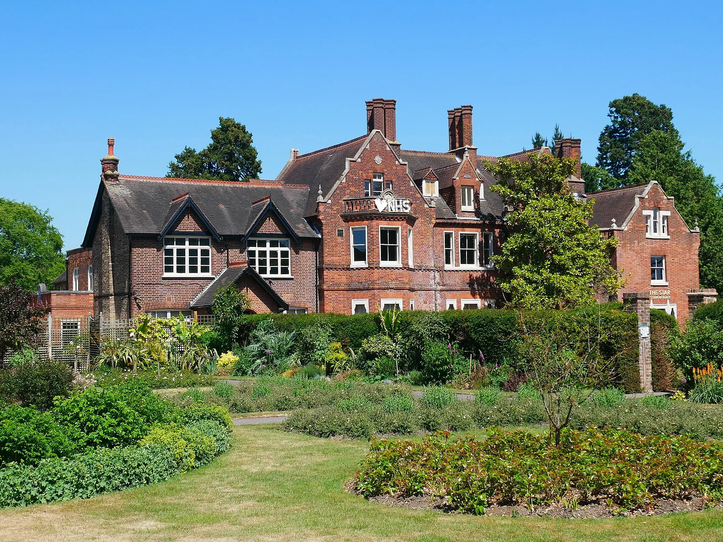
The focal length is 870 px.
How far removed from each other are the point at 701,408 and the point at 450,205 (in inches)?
1101

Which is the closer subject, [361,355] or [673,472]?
[673,472]

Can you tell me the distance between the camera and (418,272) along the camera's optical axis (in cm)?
4159

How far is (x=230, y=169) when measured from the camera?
66.4 meters

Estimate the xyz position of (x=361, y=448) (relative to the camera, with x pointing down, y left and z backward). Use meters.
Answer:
(3.05, 0.00, -14.83)

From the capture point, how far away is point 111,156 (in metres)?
41.0

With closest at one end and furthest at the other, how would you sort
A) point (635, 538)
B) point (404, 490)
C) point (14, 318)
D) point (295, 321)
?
point (635, 538), point (404, 490), point (14, 318), point (295, 321)

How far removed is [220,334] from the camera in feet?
118

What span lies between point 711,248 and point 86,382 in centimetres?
4766

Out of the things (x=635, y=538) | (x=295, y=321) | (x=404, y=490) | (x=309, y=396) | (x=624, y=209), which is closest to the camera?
(x=635, y=538)

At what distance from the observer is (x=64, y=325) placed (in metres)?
40.9

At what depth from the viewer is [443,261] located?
42.8 meters

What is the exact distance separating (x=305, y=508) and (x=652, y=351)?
1650 centimetres

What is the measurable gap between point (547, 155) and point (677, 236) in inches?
371

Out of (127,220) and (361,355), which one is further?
(127,220)

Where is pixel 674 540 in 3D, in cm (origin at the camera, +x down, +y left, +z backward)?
(276, -320, -874)

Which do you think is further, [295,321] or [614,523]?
[295,321]

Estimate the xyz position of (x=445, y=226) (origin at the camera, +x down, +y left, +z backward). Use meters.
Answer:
(-2.22, -4.19, -42.91)

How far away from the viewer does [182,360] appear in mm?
32504

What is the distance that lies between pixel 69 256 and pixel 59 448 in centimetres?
3836

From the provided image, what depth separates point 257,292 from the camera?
3969 cm

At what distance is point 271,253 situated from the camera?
41.2 metres

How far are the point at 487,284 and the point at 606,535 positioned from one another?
34.8 metres
